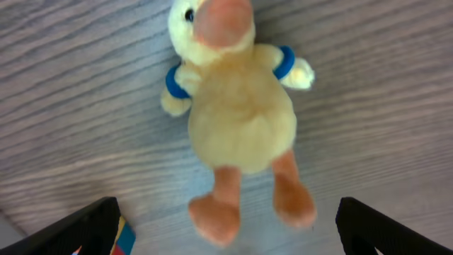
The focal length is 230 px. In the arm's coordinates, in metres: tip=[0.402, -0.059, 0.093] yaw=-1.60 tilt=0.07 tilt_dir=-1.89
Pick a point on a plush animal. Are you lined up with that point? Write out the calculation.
Plush animal: at (224, 82)
Spot straight below the gripper: (220, 167)
Offset right in the image ≈ 0.003 m
Offset up in the image ≈ 0.042 m
Image right, in the arm's axes = (cos(yaw), sin(yaw)) = (cos(-1.60), sin(-1.60)) = (-0.029, -1.000)
Image up, in the arm's axes = (-sin(yaw), cos(yaw)) = (1.000, -0.029)
Move = offset right × image right + offset up × image up = 0.003 × (-0.029, -1.000) + 0.042 × (1.000, -0.029) = (0.042, -0.004) m
New position = tip + move = (0.402, -0.059) + (0.042, -0.004) = (0.444, -0.063) m
Distance to move = √(0.042² + (-0.004)²) = 0.042 m
Lined up (within 0.02 m)? 0.042 ≥ 0.02, so no
